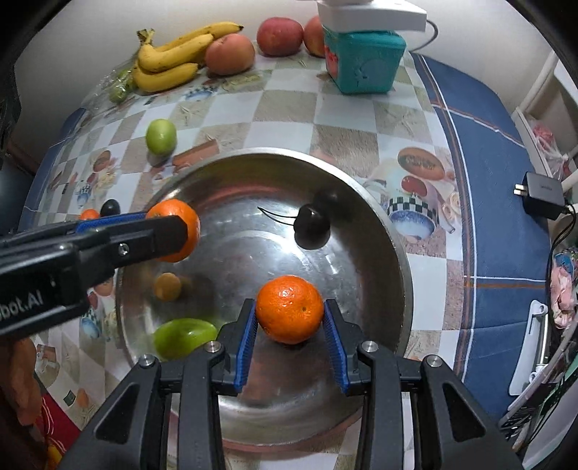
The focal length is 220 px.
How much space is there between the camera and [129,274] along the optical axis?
0.160 meters

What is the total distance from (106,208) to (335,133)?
269mm

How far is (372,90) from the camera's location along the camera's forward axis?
203 mm

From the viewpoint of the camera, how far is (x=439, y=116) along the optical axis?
194 millimetres

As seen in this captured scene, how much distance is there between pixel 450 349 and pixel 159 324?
0.854 feet

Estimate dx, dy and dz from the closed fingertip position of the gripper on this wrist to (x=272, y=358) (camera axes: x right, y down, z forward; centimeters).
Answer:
(-1.3, 4.9, 2.8)

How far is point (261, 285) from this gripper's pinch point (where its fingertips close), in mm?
50

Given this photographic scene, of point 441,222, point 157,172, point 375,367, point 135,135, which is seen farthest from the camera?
point 135,135

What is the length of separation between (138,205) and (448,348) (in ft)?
1.130

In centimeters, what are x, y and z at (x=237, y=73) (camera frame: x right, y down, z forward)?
(-7.5, -25.9, 24.6)

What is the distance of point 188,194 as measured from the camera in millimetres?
178

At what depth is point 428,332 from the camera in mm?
146

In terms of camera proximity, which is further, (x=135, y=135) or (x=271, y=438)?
(x=135, y=135)

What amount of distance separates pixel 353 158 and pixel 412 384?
0.185 m

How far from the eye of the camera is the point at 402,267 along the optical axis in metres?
0.131

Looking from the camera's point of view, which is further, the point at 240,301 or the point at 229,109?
the point at 229,109

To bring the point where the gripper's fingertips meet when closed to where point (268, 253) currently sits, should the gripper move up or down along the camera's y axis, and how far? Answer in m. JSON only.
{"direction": "up", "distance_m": 0.033}

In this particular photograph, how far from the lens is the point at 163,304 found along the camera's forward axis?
0.175 metres

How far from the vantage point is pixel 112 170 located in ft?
0.766

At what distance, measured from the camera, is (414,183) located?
0.576 ft

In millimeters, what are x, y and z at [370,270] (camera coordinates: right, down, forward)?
(61, 16, 156)

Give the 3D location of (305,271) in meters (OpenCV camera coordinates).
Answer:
(0.013, 0.018, 0.172)

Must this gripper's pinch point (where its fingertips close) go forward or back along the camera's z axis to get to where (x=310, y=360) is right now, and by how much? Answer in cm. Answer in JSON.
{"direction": "forward", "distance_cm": 2.5}

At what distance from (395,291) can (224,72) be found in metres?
0.340

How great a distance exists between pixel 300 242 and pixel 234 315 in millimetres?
79

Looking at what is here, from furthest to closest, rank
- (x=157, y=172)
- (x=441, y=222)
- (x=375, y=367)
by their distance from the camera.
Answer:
(x=157, y=172)
(x=441, y=222)
(x=375, y=367)
